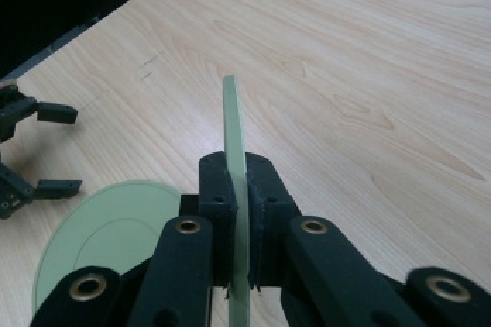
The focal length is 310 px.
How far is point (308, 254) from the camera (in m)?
0.061
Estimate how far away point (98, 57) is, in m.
0.422
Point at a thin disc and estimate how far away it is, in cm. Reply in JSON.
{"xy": [107, 234], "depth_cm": 26.9}
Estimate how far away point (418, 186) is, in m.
0.236
